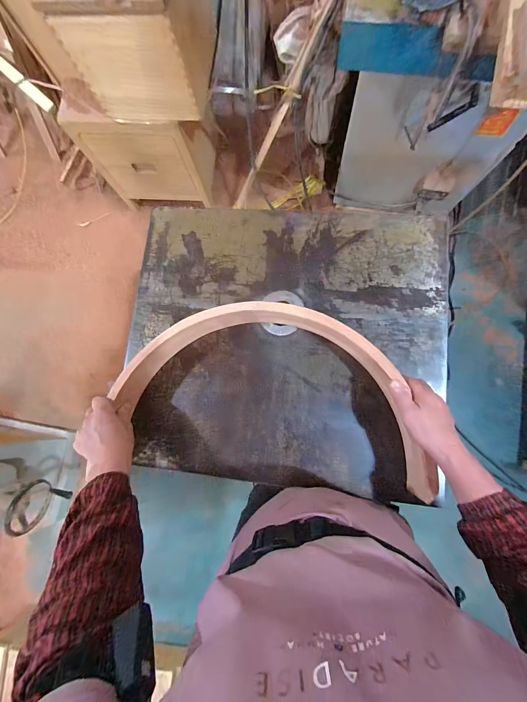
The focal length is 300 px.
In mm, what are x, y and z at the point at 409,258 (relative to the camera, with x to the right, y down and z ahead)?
(296, -188, 601)

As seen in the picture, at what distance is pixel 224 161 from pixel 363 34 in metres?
0.906

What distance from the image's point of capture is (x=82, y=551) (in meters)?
0.355

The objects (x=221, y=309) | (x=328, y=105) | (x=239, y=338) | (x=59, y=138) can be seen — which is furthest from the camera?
(x=59, y=138)

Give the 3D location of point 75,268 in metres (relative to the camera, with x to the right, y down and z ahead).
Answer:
(-1.027, -0.453, 1.623)

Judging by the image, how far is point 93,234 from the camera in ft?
5.399

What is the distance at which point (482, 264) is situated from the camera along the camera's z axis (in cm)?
148.3

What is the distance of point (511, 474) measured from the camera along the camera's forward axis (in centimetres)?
126.0

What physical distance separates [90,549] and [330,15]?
4.043 feet

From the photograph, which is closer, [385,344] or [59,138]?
[385,344]

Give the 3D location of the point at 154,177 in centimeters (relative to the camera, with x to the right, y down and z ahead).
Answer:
(-50.0, -79.8, 136.4)

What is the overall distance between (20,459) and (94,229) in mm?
1201

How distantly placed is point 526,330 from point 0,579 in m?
2.596

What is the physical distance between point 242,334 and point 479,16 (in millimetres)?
766

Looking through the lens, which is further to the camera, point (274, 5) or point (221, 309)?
point (274, 5)

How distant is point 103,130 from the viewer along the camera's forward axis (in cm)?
111.8

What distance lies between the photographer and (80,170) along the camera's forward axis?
5.107 feet

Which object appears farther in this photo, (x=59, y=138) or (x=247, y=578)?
(x=59, y=138)

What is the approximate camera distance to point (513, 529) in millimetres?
342

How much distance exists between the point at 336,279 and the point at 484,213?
1347mm

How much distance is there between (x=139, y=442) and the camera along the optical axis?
591 millimetres

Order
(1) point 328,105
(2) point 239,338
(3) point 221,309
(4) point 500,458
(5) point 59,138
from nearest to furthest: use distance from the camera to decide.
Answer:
(3) point 221,309 < (2) point 239,338 < (1) point 328,105 < (4) point 500,458 < (5) point 59,138

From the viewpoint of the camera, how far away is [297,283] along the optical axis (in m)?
0.613
